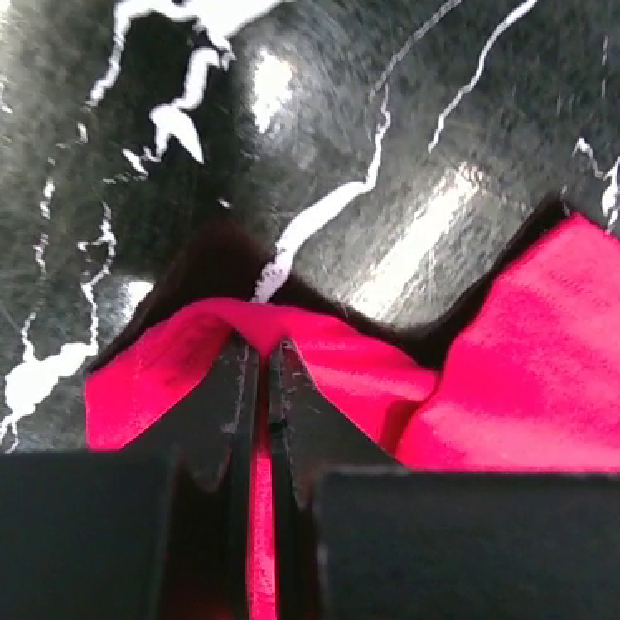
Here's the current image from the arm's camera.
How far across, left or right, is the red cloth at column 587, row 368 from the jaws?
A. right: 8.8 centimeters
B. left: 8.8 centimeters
A.
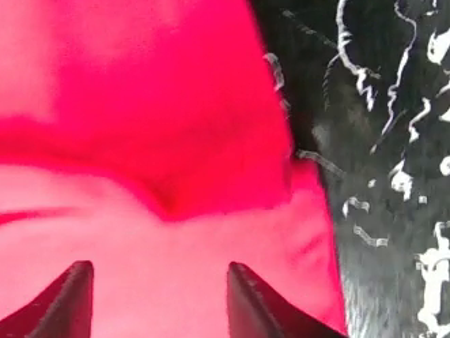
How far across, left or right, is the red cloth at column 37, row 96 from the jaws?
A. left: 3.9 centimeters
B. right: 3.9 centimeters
A.
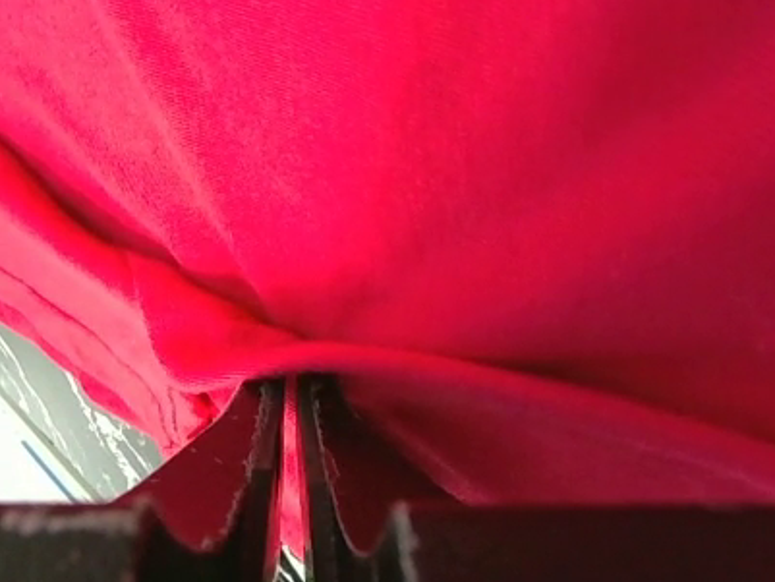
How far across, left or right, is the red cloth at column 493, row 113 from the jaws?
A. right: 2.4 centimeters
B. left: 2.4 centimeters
A.
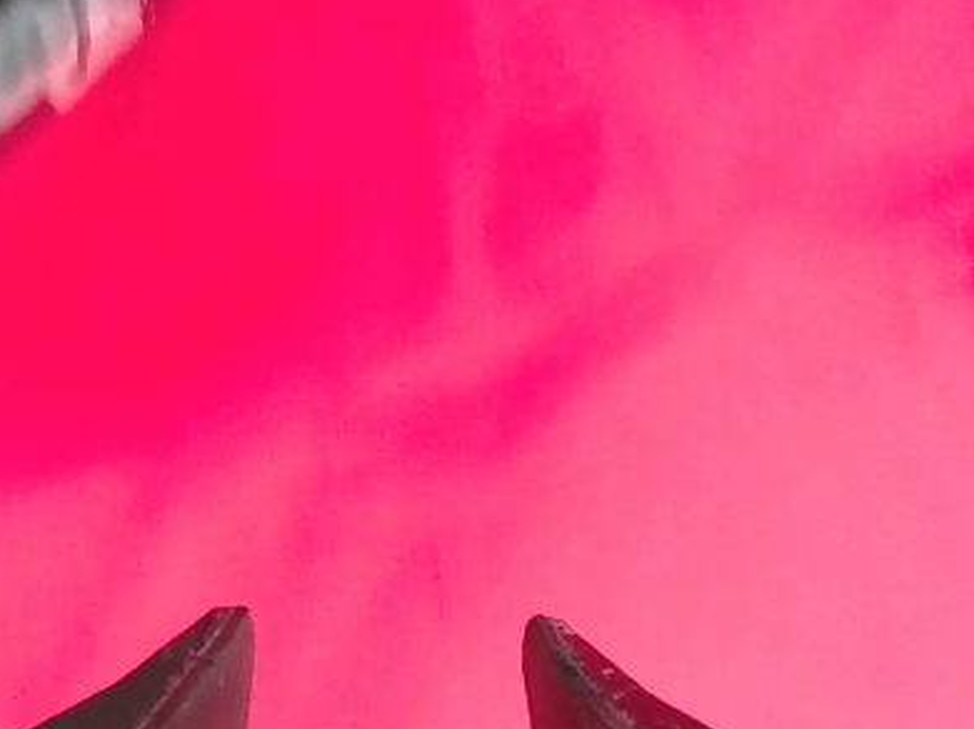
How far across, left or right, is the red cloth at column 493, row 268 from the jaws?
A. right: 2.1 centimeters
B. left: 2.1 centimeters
A.
